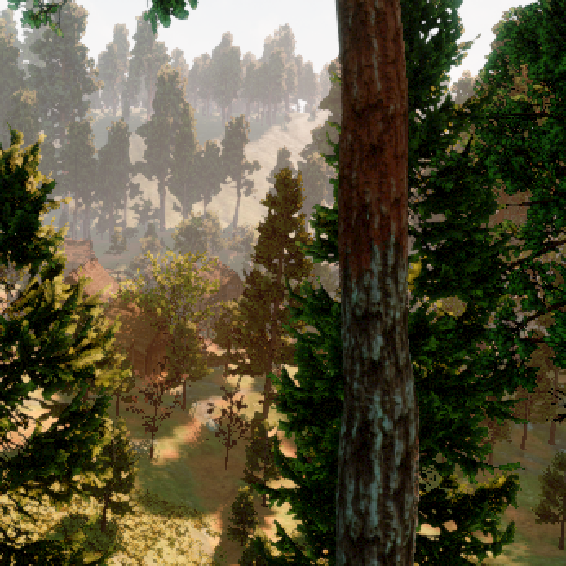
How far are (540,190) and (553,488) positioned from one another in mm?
29364

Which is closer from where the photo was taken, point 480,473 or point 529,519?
point 529,519

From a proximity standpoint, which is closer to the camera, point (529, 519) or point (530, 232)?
point (530, 232)

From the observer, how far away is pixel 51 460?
1451 centimetres

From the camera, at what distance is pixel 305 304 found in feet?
54.5

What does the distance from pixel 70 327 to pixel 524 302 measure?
12234mm

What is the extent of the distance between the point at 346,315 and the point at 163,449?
3877 centimetres

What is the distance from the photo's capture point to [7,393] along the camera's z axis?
42.8 ft

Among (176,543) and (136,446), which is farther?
(136,446)

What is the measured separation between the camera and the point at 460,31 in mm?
15180

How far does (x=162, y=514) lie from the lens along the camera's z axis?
34089 mm

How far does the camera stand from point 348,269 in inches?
370

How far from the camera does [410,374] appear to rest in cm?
942

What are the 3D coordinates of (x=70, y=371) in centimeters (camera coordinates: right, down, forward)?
(-561, 227, 1339)

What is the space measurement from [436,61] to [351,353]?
9.29 meters

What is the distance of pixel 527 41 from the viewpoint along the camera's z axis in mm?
15231

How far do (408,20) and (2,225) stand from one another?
12497 mm

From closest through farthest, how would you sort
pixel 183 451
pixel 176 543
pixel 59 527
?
pixel 59 527 < pixel 176 543 < pixel 183 451

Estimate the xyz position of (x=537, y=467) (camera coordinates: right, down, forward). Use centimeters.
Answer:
(2062, 1488, 4910)

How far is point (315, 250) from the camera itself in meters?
17.7

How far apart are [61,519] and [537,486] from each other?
36.1 metres

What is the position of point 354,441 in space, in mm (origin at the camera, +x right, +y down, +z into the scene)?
(1112, 2575, 9356)

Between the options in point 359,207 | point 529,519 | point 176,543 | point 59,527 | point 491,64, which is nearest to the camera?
point 359,207
